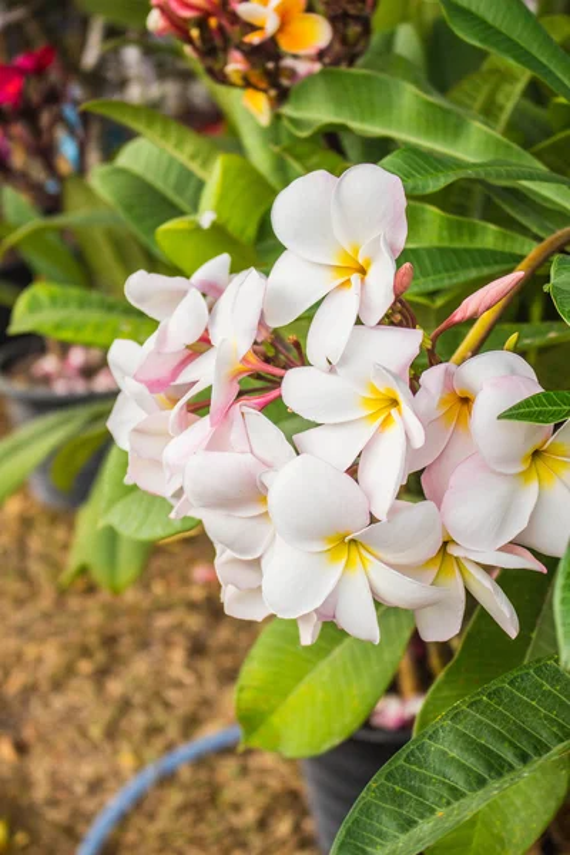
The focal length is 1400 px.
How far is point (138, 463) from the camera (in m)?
0.508
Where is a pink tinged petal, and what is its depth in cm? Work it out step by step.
Position in the image: (384, 465)
Endpoints: (375, 516), (394, 412)
Apparent size = √((394 - 375)² + (516 - 412)²) = 106 px
Physical size ≈ 3.3 cm
Depth = focal length × physical size / apparent size = 1400 × 3.3 / 106 = 43.6 cm
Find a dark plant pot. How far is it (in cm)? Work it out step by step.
Position in the image: (345, 777)
Endpoints: (317, 837), (382, 730)
Apparent size = √((382 - 317)² + (837 - 730)²) = 125 px
Physical size ≈ 7.7 cm
Depth = focal length × physical size / apparent size = 1400 × 7.7 / 125 = 86.2 cm
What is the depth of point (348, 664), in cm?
67.5
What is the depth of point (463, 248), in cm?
56.9
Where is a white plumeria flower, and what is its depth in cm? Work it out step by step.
Position in the image: (337, 254)
Endpoints: (309, 359), (362, 164)
Apparent size = √((362 - 309)² + (359 - 164)²) = 202 px
Physical size ≈ 6.7 cm
Depth = focal length × physical size / apparent size = 1400 × 6.7 / 202 = 46.4 cm
